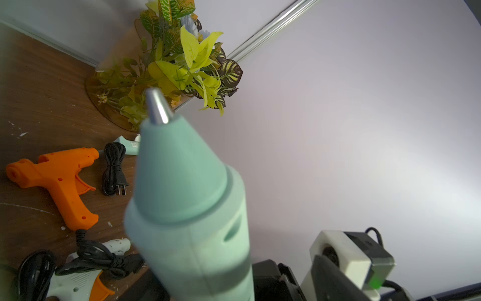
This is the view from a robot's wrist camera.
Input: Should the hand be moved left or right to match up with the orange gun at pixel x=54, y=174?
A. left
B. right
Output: A. left
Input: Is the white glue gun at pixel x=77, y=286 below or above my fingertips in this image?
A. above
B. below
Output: B. below
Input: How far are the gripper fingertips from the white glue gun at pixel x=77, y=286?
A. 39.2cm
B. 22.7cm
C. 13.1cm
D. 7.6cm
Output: B. 22.7cm
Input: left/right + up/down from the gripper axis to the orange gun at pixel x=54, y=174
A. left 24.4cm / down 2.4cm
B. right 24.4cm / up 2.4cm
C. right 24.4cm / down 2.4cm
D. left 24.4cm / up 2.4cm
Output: A. left 24.4cm / down 2.4cm
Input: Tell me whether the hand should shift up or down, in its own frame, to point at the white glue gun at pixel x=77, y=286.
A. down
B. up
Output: A. down
